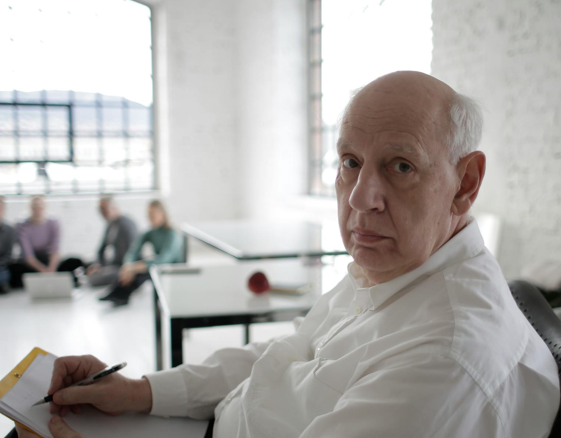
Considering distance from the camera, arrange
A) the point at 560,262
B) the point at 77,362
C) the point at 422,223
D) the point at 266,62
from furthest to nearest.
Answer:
the point at 266,62, the point at 560,262, the point at 77,362, the point at 422,223

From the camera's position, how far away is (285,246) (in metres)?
3.19

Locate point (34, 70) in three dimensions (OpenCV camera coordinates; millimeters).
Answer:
(-3706, -2234, 7990)

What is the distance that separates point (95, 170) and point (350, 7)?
4577 mm

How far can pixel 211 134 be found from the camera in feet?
28.4

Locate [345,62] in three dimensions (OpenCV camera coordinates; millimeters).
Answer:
(798, -1929, 6656)

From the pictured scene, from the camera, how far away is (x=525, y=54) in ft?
11.7

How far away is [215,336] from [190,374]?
2654mm

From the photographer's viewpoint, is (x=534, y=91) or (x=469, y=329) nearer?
(x=469, y=329)

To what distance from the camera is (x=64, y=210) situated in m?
7.74

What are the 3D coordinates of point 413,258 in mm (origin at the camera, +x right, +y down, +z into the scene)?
(248, 74, 1007)

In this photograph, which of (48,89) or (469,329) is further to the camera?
(48,89)

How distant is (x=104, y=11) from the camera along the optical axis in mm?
8280

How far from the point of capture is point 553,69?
3.37 m

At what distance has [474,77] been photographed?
4.07 metres

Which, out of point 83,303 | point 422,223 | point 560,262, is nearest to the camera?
point 422,223

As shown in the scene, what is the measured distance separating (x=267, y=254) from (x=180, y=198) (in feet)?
19.2

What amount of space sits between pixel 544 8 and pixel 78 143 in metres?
6.82

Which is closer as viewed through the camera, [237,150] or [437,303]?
[437,303]

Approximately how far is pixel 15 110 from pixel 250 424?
8133 millimetres

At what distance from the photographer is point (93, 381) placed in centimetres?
124

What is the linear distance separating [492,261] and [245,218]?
25.1 feet

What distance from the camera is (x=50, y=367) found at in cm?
130
